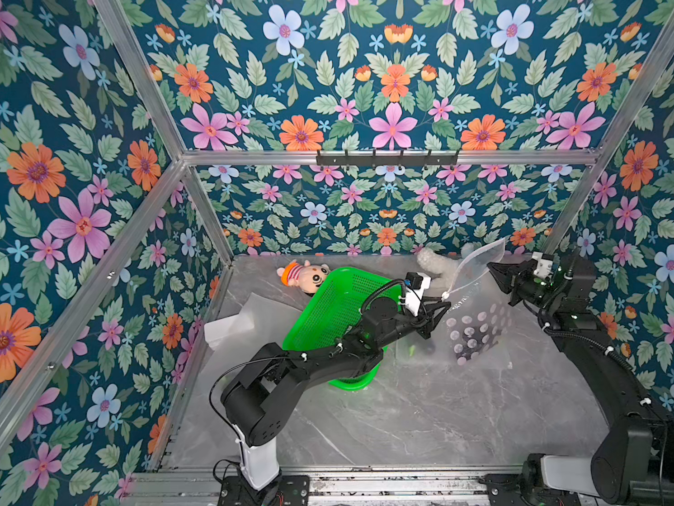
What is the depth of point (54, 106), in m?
0.60
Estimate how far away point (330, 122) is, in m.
0.88
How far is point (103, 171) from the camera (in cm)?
70.4
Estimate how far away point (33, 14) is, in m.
0.56
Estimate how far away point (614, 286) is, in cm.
92.1
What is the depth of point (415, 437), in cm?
83.4
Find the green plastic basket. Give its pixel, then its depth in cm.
(333, 306), 106.0 cm
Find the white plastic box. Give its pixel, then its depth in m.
(214, 331), 0.969 m
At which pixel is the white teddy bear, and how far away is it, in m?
(434, 265), 1.069 m
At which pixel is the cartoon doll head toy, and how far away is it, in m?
(310, 279), 1.057 m
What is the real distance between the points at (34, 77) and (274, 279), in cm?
71.3
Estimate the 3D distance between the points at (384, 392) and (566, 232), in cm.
82.6
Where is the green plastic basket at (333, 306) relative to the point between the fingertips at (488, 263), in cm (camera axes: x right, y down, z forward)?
-39.9, 11.8, 26.7
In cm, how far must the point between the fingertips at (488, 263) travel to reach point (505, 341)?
30.2
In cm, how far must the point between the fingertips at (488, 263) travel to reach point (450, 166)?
32.7
